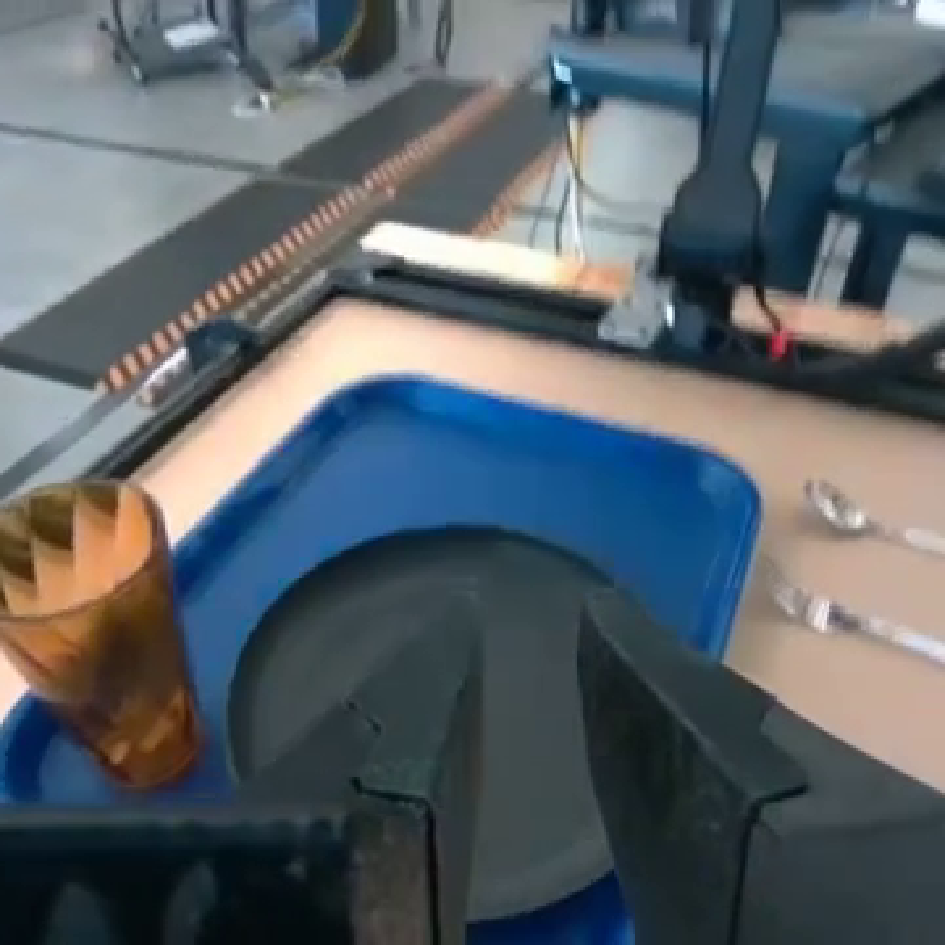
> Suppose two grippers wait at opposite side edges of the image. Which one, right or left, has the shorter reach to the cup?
left
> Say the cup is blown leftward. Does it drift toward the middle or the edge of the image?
the edge
